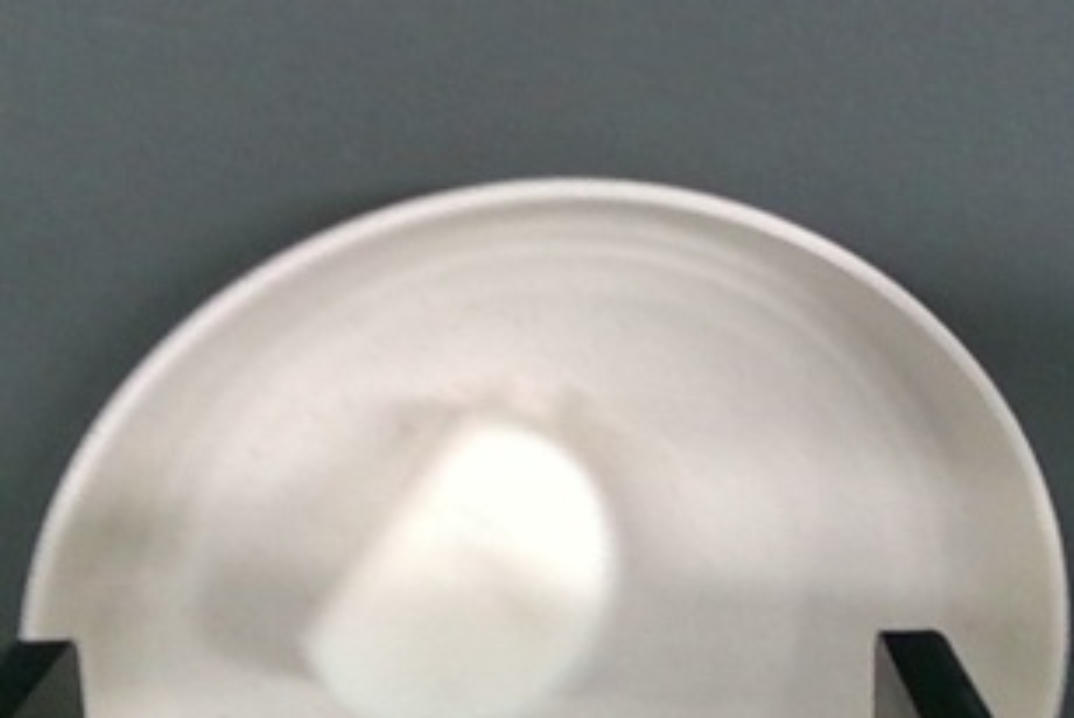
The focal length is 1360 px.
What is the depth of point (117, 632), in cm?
26.2
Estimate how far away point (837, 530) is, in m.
0.28
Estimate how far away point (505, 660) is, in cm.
28.1
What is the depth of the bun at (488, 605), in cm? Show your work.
True size ≈ 5.0 cm
Endpoints: (386, 526), (571, 670)
Size in the image = √((571 - 386)² + (670 - 526)²) = 234 px
Distance = focal length × true size / size in the image = 1360 × 5.0 / 234 = 29.1 cm
